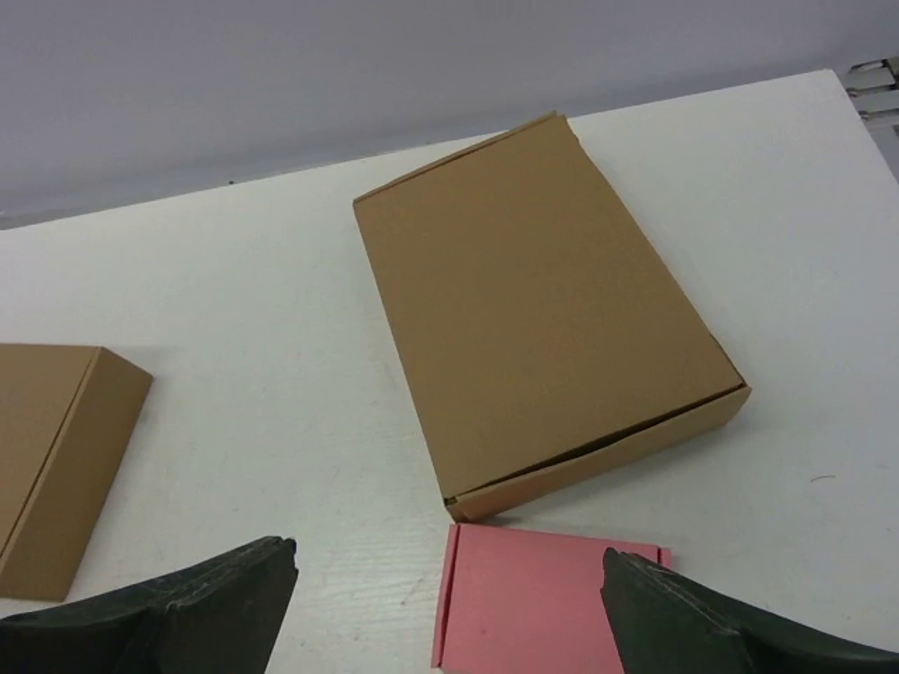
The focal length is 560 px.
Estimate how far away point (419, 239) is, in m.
0.40
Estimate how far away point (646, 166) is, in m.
0.46
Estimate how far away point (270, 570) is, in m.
0.11
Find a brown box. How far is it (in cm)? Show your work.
Location: (559, 358)
Edges: (404, 363), (660, 260)
Apparent span = sqrt((660 - 404)**2 + (363 - 260)**2) = 276 px
Real span ~ 17.5 cm
Distance from the camera = focal length * real span / apparent span = 560 * 17.5 / 276 = 35.5 cm
